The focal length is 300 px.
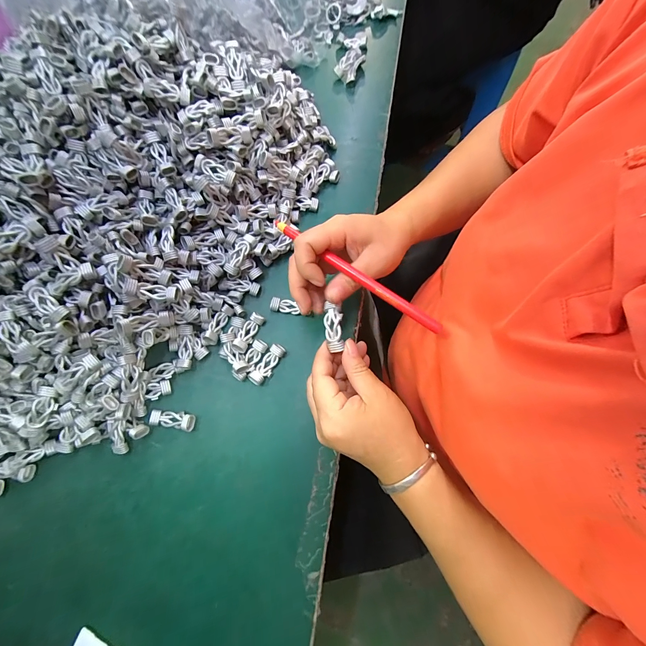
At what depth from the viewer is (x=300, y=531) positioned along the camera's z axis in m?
0.27

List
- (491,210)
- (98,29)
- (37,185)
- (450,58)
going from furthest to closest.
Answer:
(450,58)
(98,29)
(37,185)
(491,210)

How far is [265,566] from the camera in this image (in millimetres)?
262

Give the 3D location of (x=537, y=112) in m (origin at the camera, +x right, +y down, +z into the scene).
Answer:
(0.153, -0.151, 0.212)

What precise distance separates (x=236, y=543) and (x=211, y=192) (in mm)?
337

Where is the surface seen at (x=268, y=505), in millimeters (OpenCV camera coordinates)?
(-51, 170, 275)

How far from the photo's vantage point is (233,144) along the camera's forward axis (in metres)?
0.31

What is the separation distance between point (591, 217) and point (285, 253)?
262mm

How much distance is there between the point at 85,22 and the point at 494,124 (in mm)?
423

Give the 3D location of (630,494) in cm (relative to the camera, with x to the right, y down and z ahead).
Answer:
(11.6, 6.5, 11.2)

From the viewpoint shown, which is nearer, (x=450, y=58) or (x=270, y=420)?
(x=270, y=420)

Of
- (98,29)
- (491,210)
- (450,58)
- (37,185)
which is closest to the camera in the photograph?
(491,210)

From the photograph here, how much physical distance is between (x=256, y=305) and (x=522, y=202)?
0.825 ft

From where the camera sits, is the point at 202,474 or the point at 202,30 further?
the point at 202,30

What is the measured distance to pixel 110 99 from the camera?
294mm

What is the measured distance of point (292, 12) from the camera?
44.6 cm

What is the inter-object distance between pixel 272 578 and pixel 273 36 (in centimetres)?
62.8

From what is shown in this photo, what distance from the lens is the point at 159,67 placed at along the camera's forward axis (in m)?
0.31

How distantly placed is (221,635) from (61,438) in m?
0.23

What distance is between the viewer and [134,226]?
29.4 centimetres

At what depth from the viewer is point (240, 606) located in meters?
0.26

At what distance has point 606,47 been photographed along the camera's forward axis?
0.16 m

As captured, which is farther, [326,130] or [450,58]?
[450,58]
